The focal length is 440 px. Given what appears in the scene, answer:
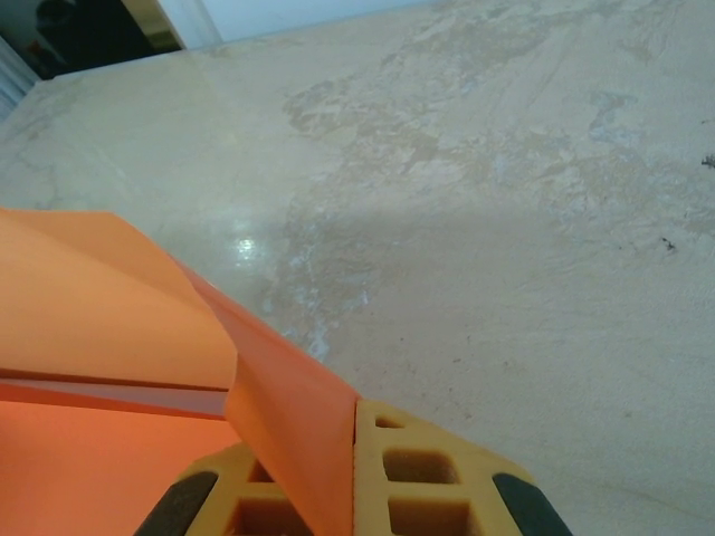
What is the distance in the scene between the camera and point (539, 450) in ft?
0.706

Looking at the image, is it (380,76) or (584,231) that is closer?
(584,231)

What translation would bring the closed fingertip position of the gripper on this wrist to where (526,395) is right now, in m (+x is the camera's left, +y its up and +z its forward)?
(-0.090, -0.035, 0.136)

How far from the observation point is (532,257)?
27.4 centimetres

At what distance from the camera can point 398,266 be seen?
0.297 m

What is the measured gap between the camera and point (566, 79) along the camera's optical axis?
35.2cm

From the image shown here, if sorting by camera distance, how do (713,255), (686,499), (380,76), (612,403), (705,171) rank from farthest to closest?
(380,76)
(705,171)
(713,255)
(612,403)
(686,499)

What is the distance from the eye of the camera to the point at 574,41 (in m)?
0.375

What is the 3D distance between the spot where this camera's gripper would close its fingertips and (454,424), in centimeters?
15.6

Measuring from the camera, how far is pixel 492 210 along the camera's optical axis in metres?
0.302

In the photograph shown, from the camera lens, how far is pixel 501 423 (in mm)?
227

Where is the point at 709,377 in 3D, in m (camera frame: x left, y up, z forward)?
(-0.173, -0.055, 0.212)

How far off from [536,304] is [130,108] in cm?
51.1

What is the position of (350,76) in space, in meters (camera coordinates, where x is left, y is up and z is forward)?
(0.005, 0.188, 0.438)

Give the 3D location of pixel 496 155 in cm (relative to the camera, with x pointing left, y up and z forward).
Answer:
(-10.6, 8.2, 32.8)

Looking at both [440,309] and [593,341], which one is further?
[440,309]

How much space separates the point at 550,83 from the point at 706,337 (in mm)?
229

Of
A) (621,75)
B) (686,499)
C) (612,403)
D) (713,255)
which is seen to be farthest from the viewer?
(621,75)

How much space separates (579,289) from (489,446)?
0.342ft

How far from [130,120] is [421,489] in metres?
0.564

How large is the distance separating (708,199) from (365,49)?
1.102 ft

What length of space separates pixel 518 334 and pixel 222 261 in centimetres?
22.2

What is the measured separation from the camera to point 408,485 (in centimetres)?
6.2

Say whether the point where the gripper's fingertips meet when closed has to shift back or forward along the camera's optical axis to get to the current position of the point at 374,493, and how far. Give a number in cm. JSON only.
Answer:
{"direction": "back", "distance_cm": 3.4}

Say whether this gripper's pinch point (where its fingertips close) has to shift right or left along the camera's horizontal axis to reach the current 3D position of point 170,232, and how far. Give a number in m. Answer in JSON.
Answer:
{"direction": "left", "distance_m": 0.161}

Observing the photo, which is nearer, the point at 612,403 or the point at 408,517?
the point at 408,517

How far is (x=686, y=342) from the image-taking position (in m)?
0.224
